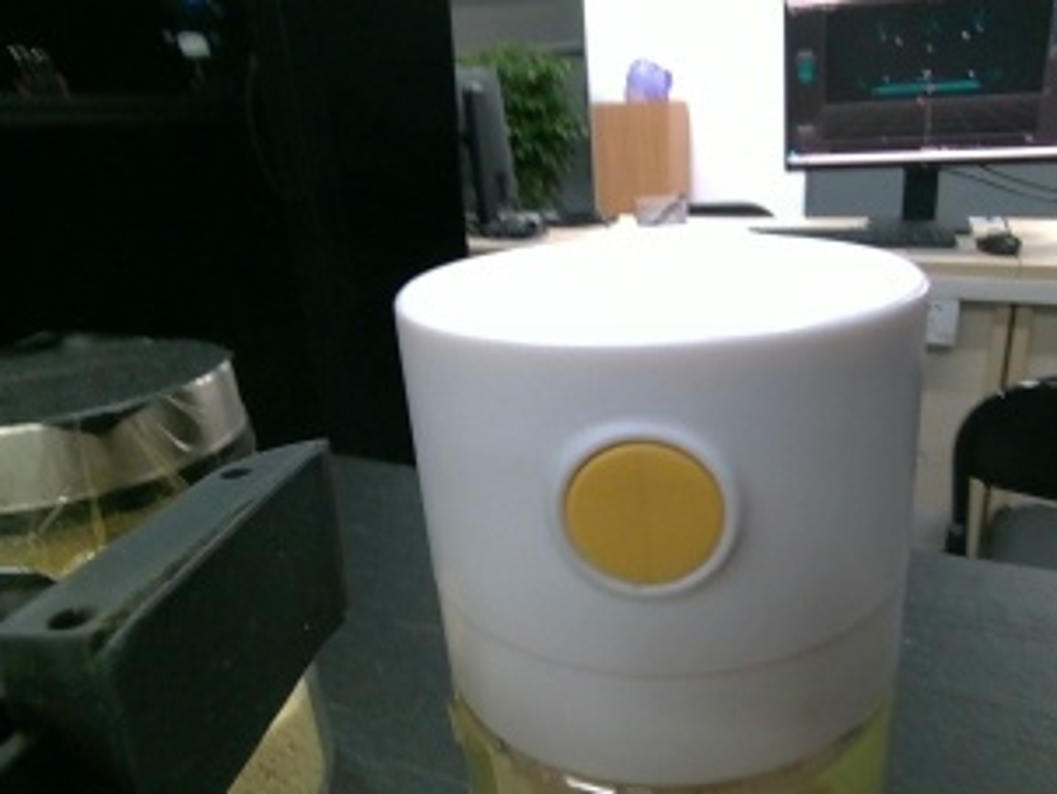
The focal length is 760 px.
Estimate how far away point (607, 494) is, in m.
0.066
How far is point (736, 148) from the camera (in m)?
4.410
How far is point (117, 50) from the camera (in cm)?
119.6
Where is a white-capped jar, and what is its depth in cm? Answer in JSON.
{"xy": [663, 561], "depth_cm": 6.7}
